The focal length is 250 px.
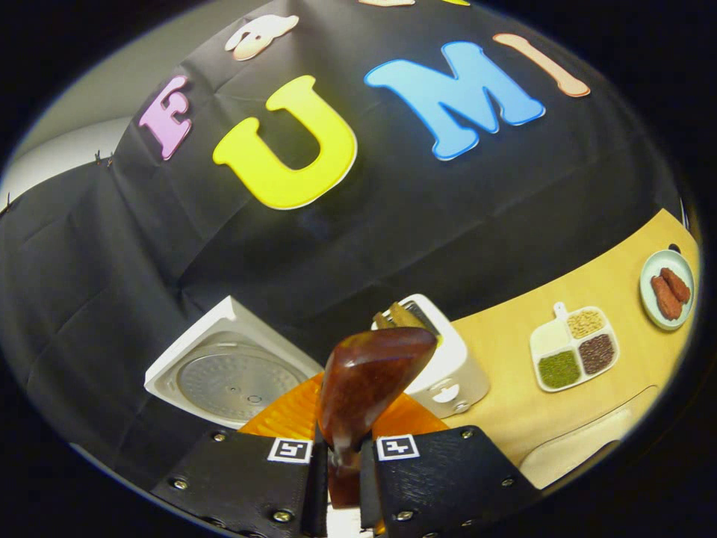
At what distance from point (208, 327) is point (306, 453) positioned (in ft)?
0.711

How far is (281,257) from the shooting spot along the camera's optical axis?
24.14 inches

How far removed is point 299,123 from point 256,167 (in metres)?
0.160

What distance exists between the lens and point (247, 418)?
0.284m

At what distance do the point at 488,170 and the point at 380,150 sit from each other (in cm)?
23.7

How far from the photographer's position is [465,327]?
19.50 inches

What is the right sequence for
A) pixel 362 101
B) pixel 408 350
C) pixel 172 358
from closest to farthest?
pixel 408 350 < pixel 172 358 < pixel 362 101

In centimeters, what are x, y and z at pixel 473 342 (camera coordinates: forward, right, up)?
(44.4, 24.5, -17.2)

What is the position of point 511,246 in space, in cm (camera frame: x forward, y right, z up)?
(48.5, 36.4, 6.0)

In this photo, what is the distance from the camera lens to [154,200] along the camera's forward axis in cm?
54.4

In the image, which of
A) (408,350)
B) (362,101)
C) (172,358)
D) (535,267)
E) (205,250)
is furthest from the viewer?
(205,250)

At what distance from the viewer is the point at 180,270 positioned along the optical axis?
624 millimetres

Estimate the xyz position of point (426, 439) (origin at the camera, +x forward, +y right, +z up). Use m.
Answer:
(0.062, 0.026, -0.067)

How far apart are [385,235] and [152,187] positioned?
30.13 inches

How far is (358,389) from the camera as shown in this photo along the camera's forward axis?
61 mm

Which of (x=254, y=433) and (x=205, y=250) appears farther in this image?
(x=205, y=250)

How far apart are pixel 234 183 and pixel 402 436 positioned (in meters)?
0.667

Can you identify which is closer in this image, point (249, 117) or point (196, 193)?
point (249, 117)

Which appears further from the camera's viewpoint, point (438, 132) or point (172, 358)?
point (438, 132)

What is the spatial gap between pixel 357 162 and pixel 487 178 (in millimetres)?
285

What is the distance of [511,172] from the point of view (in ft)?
1.329

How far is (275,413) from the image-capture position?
0.084m

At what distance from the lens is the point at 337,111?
1.381ft
